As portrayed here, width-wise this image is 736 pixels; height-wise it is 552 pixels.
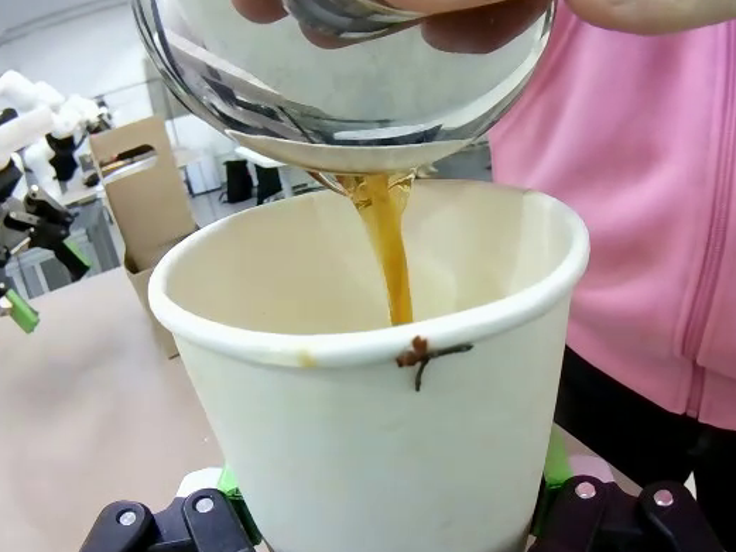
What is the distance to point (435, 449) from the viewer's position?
7.4 centimetres

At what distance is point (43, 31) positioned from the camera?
15.075ft

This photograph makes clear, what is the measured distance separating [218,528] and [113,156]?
46.8 cm

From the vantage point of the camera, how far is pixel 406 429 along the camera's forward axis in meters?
0.071

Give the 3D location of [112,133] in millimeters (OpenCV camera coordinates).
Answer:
(-255, -144, 458)

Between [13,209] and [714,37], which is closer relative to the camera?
[714,37]

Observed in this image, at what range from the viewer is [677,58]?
0.693ft

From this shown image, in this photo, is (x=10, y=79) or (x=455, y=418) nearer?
(x=455, y=418)

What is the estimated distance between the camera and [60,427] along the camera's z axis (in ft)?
1.268

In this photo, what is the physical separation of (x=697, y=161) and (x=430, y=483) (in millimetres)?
228

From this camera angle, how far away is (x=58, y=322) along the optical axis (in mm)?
611

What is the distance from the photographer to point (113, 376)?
0.457 m

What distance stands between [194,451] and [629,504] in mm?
314

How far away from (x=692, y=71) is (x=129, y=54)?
628.1 cm

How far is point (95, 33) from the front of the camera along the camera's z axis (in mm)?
4906

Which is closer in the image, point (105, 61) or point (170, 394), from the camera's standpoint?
point (170, 394)

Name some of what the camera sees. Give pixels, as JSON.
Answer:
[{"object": "press pot", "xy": [338, 65]}]

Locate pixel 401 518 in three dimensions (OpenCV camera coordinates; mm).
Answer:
(6, 41, 80)
